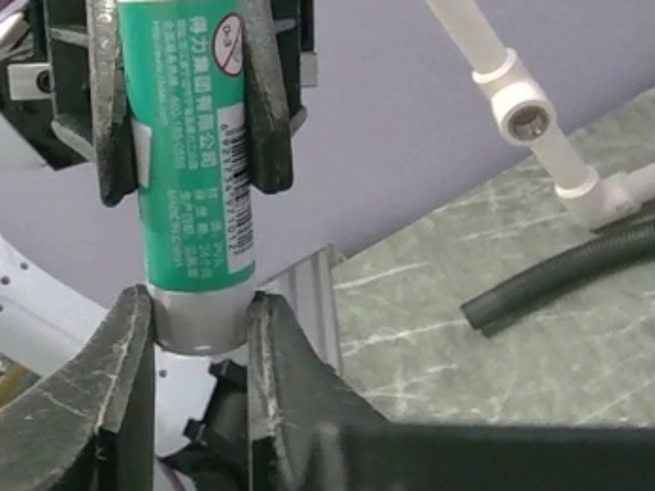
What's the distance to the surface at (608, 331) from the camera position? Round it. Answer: 61 centimetres
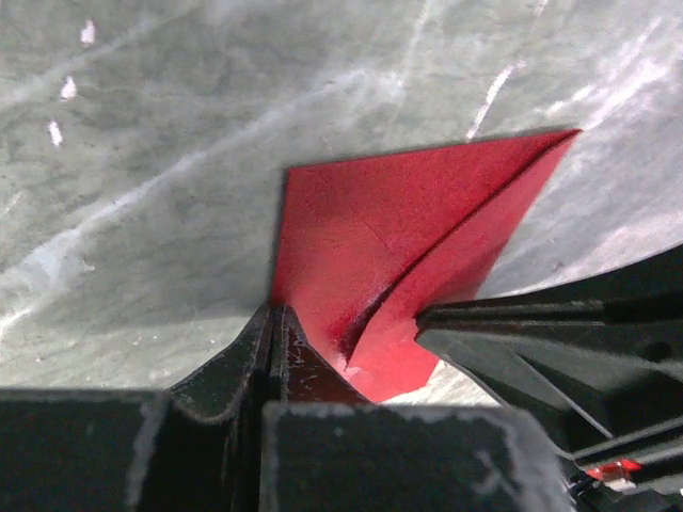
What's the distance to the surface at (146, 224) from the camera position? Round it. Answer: 10 centimetres
